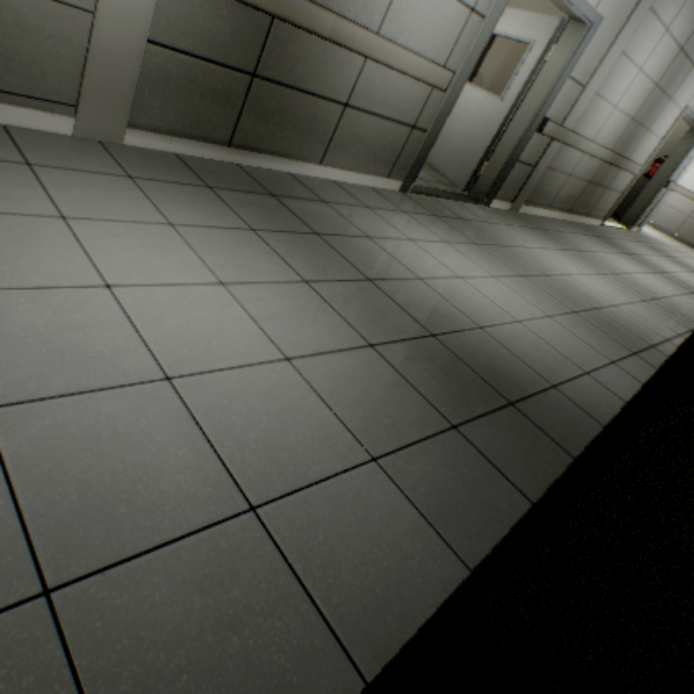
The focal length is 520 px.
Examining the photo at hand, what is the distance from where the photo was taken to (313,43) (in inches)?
134

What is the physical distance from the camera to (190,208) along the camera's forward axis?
2.68 metres

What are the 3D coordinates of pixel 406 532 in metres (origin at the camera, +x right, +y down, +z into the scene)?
(0.16, 0.52, 1.56)

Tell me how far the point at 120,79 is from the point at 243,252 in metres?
1.29

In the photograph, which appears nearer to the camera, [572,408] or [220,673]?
[220,673]

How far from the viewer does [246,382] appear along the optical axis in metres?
1.76

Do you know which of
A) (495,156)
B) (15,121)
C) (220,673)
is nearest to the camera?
(220,673)

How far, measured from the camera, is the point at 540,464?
7.17ft

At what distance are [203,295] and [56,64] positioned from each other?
1621 millimetres

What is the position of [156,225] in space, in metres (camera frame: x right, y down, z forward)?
(-0.90, -0.57, 2.36)

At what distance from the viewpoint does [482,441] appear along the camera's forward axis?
2.13 m

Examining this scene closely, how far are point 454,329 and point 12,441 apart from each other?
7.22ft

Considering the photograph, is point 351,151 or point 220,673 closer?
point 220,673

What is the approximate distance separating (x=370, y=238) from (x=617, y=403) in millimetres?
1771

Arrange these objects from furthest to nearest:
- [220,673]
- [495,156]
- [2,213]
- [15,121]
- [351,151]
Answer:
[495,156], [351,151], [15,121], [2,213], [220,673]

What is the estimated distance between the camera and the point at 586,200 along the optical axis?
843 centimetres

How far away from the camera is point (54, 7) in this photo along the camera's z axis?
7.69 feet

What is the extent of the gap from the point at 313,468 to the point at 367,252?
197 cm

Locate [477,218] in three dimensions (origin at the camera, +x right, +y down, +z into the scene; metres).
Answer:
(1.37, -1.38, 5.59)

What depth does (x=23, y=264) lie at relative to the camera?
172 centimetres

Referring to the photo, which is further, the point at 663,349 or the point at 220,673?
the point at 663,349

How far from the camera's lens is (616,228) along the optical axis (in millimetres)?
10306

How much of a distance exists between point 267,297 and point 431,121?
10.8 ft
